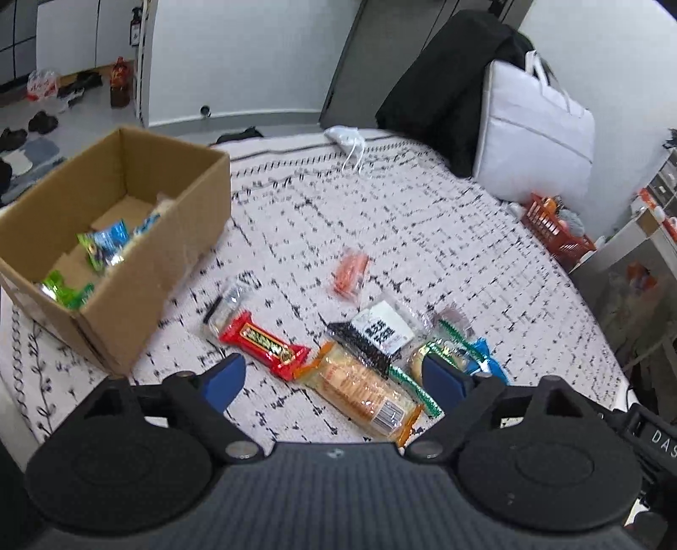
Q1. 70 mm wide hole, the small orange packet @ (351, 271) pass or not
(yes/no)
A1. yes

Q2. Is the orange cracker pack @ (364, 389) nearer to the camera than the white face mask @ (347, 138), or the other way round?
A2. the orange cracker pack

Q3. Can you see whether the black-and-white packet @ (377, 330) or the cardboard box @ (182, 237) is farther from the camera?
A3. the black-and-white packet

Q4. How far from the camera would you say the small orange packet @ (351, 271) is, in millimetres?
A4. 323 mm

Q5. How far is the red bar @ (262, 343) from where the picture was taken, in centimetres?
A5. 24.9 cm

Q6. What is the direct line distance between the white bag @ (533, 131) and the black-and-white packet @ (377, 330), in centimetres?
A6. 55.5 cm

